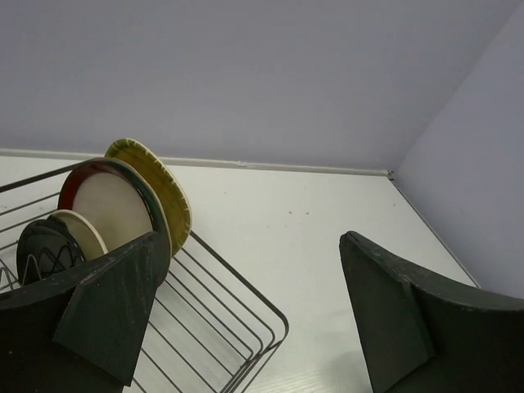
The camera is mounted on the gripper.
Prompt: Do we move right or left to line up with the small cream plate near (79,233)?
A: right
B: left
Response: B

Prompt: Do we move right or left to line up with the yellow ribbed plate near (155,176)?
A: right
B: left
Response: B

Prompt: Do we move right or left to line up with the red-rimmed plate near (110,201)?
A: left
B: right
Response: A

Prompt: Do we move right or left to line up with the black plate near (40,250)?
A: left
B: right
Response: A

Prompt: Looking down the gripper's axis, how far ahead of the tips is the red-rimmed plate near (110,201)?
A: 12.0 inches
B: 7.2 inches
Response: B

Prompt: How far away along the pointing direction is the small cream plate near (79,233) from the gripper fingertips?
A: 16.0 inches
B: 5.3 inches
C: 9.2 inches
Response: B

